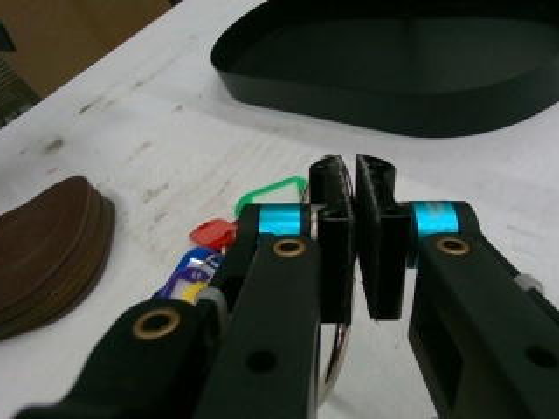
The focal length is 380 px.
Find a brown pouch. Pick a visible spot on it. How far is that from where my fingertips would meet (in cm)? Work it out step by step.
Where the fingertips would meet: at (347, 231), depth ≈ 11.2 cm
Brown pouch: at (39, 267), depth ≈ 21.5 cm
Ahead = object depth − fingertip depth = 21.5 − 11.2 = 10.3 cm
Right of the fingertips ≈ -16.8 cm
Down from the fingertips ≈ 2.7 cm
Distance = √(ahead² + right² + down²) = √(10.3² + (-16.8)² + 2.7²) = 19.9 cm
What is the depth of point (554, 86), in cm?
19.1
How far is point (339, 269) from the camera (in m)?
0.086
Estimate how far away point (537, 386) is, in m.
0.046
